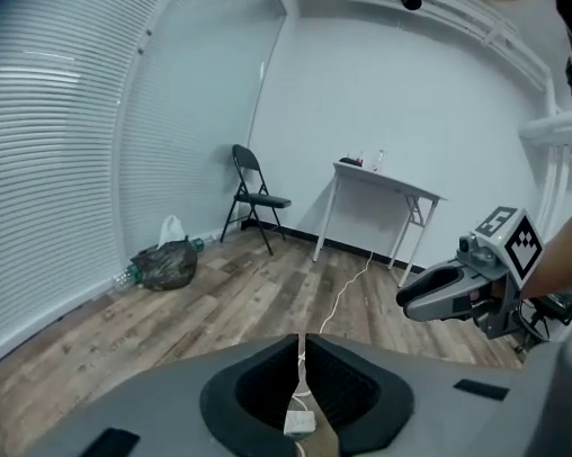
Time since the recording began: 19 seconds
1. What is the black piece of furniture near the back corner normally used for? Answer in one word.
Sitting
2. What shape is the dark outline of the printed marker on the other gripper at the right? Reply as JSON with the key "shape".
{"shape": "square"}
3. Tell me how far into the scene the folding chair seen at (255,195) sits, measured from the camera. (Unit: meters)
Maybe 1.41 metres.
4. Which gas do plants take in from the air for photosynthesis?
Carbon dioxide
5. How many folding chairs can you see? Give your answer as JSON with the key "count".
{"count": 1}
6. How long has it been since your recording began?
It has been 19 seconds since the recording began.
